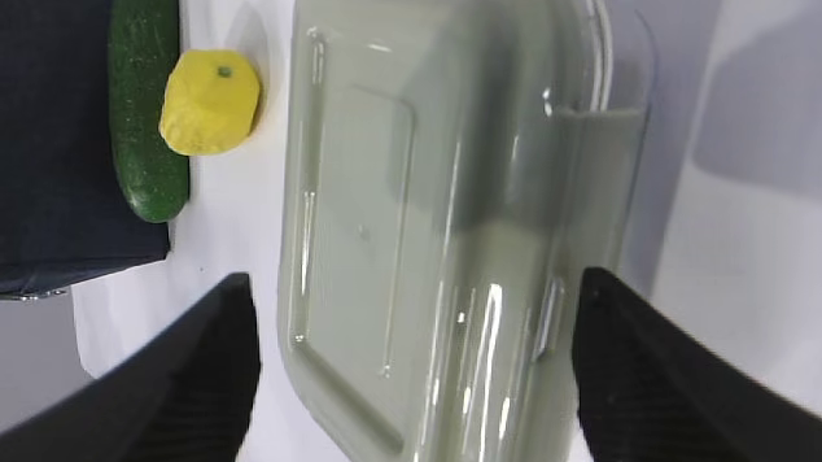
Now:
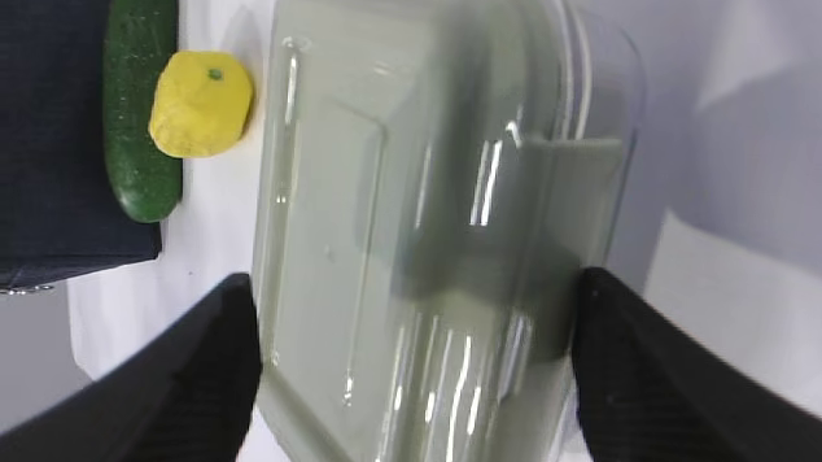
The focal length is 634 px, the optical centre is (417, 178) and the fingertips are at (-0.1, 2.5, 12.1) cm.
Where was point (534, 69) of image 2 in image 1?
[561, 46]
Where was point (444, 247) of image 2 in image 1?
[478, 222]
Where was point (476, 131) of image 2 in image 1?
[507, 108]
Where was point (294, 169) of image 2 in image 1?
[321, 153]
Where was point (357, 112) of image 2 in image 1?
[385, 96]
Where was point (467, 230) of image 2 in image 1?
[501, 202]
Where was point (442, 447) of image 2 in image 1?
[482, 410]
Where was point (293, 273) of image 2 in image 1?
[326, 254]
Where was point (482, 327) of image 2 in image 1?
[519, 292]
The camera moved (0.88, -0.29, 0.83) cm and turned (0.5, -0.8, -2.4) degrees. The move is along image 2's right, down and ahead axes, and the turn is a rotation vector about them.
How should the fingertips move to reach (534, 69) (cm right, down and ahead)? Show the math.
Same point in image 1: (561, 46)
Lens distortion: small
With the camera's turn undone = (561, 46) rotated by (-0.5, 0.8, 2.4) degrees = (575, 58)
Parallax in x = 575 - 534 = 41 px
Pixels from centre = 575 - 417 = 158 px
Depth = (focal length * move right - pixels from centre * move ahead) / parallax = (634 * 0.88 - 158 * 0.83) / 41 = (557.92 - 131.14) / 41 = 426.78 / 41 = 10.4 cm
Right of the camera = (x - centre x) * depth / focal length = (534 - 417) * 10.4 / 634 = 1.9 cm
Down from the camera = (y - centre y) * depth / focal length = (69 - 178) * 10.4 / 634 = -1.8 cm
Offset = (right, down, depth) - fingertips = (1.9, -1.8, 10.4) - (-0.1, 2.5, 12.1) = (2.0, -4.3, -1.7) cm
Between the fingers? no
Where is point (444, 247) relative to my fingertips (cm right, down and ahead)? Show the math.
Same point in image 1: (478, 222)
Lens distortion: small
With the camera's turn undone = (478, 222) rotated by (-0.5, 0.8, 2.4) degrees = (485, 230)
Parallax in x = 485 - 444 = 41 px
Pixels from centre = 485 - 417 = 68 px
Depth = (focal length * move right - pixels from centre * move ahead) / parallax = (634 * 0.88 - 68 * 0.83) / 41 = (557.92 - 56.44) / 41 = 501.48 / 41 = 12.2 cm
Right of the camera = (x - centre x) * depth / focal length = (444 - 417) * 12.2 / 634 = 0.5 cm
Down from the camera = (y - centre y) * depth / focal length = (247 - 178) * 12.2 / 634 = 1.3 cm
Offset = (right, down, depth) - fingertips = (0.5, 1.3, 12.2) - (-0.1, 2.5, 12.1) = (0.6, -1.2, 0.1) cm
Between the fingers? maybe
